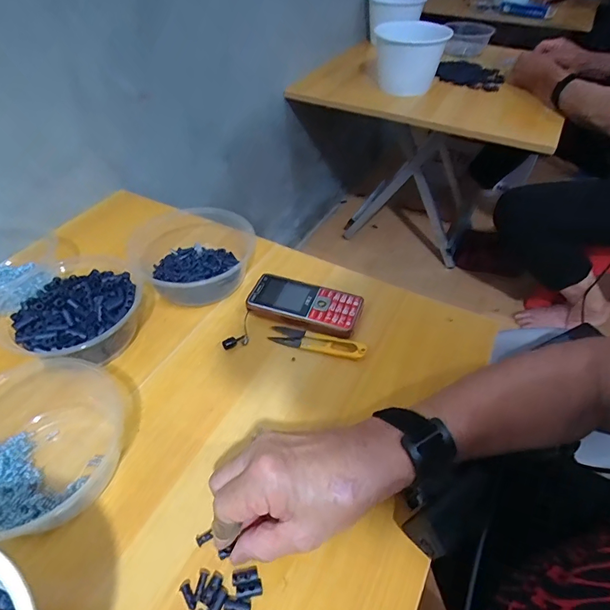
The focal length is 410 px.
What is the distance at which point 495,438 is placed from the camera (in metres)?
0.313

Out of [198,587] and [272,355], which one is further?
[272,355]

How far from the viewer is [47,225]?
0.601 meters

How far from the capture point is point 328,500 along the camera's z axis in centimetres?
26.4

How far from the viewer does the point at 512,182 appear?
1.391m

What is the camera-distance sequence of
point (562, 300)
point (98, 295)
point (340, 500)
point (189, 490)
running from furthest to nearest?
point (562, 300) > point (98, 295) > point (189, 490) > point (340, 500)

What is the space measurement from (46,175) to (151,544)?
0.520 metres

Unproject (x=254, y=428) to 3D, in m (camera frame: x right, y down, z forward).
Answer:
(-0.047, 0.113, 0.375)

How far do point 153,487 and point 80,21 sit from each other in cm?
57.2

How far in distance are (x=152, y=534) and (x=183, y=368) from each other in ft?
0.510

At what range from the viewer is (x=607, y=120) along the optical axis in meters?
0.730

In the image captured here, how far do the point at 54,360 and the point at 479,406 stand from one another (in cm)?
36.5

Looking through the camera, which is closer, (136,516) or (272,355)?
(136,516)

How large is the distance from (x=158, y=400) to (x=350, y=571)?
8.86 inches

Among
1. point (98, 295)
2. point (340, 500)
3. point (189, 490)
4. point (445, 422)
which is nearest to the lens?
point (340, 500)

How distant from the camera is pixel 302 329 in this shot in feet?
1.491

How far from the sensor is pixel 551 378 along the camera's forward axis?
0.316 meters

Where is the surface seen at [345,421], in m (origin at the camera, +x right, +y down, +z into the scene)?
(0.039, 0.111, 0.389)

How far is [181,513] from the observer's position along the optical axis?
1.066 feet

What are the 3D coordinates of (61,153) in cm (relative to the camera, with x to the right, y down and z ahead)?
(-34.8, -21.6, 58.4)

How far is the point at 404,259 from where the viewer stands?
135.4 centimetres

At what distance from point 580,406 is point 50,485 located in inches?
16.94

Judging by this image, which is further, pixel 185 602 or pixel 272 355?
pixel 272 355
